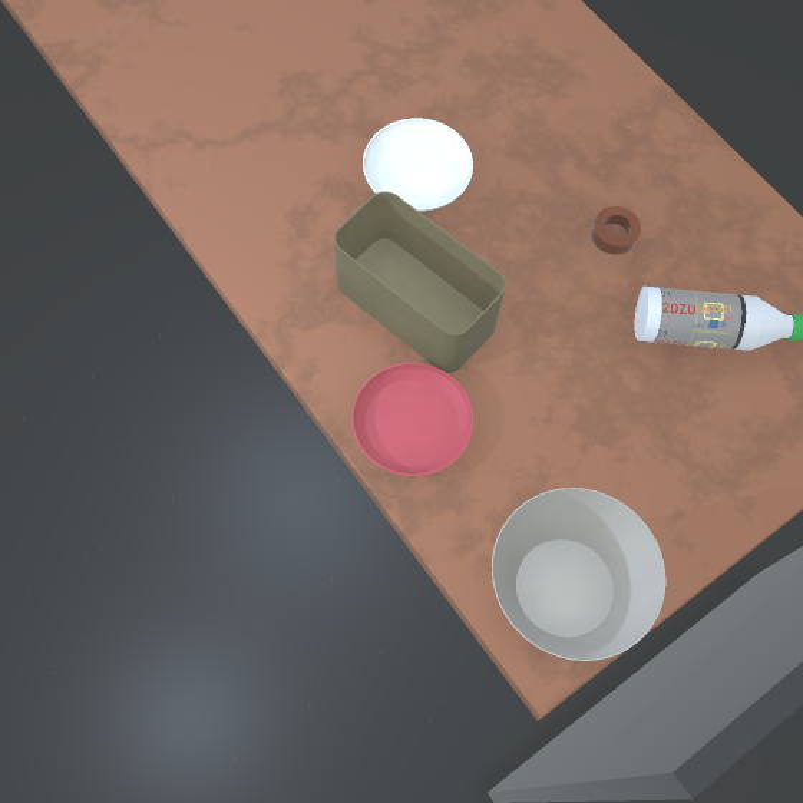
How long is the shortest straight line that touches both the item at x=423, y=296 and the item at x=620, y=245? About 16 centimetres
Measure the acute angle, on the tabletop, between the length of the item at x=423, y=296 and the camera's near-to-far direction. About 52°
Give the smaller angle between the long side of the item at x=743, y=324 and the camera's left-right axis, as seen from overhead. About 5°
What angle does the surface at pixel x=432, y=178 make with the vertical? About 90°
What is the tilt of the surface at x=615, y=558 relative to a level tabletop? About 65°
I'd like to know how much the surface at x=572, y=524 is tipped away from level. About 66°
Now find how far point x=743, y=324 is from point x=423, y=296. About 36 centimetres
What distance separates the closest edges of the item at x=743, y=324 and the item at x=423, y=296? About 16 centimetres
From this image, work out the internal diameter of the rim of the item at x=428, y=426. About 13 centimetres
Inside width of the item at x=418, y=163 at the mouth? About 13 centimetres
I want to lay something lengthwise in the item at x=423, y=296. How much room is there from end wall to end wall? About 18 centimetres
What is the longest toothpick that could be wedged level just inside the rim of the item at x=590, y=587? About 17 centimetres
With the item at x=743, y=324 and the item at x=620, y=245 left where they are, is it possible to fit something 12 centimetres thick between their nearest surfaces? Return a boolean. False
